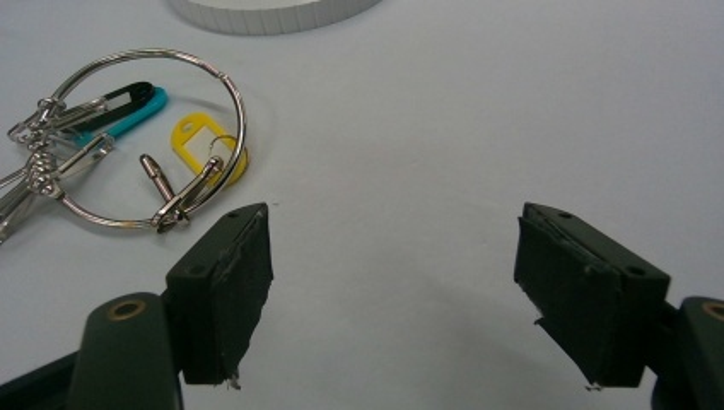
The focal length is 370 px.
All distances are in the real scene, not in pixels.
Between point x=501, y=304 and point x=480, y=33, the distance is 159 millimetres.
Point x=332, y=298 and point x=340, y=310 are 5 millimetres apart.
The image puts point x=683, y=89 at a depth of 179 millimetres.
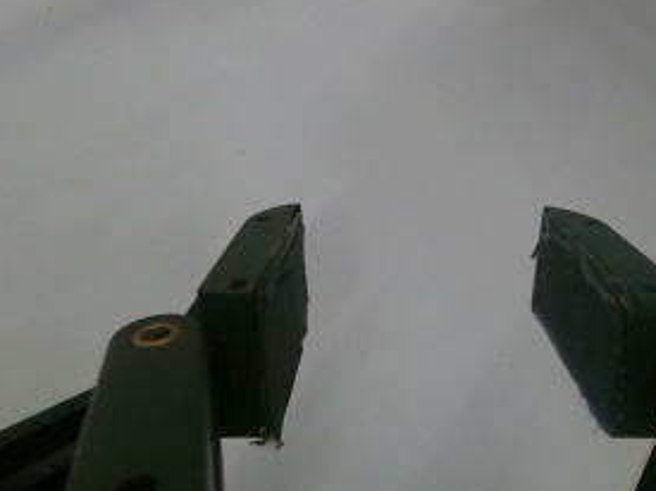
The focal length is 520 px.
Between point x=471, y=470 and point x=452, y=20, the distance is 207 millimetres.
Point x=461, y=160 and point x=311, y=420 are 122 millimetres apart.
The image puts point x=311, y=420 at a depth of 158 millimetres.
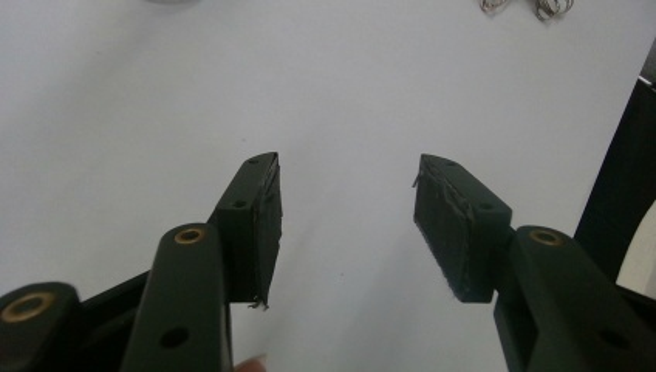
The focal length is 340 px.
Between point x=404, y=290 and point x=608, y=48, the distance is 238 millimetres.
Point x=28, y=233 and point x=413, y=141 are 195 millimetres apart.
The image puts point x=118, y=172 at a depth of 163 millimetres.
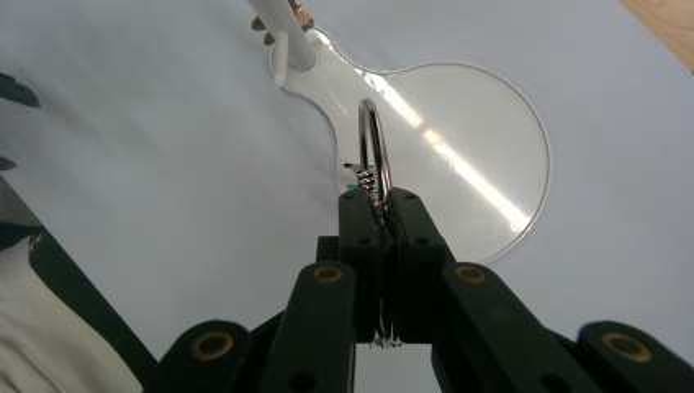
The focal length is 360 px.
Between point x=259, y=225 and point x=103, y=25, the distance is 238 millimetres.
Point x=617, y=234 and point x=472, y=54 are 187 millimetres apart.
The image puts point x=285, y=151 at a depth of 313 millimetres.
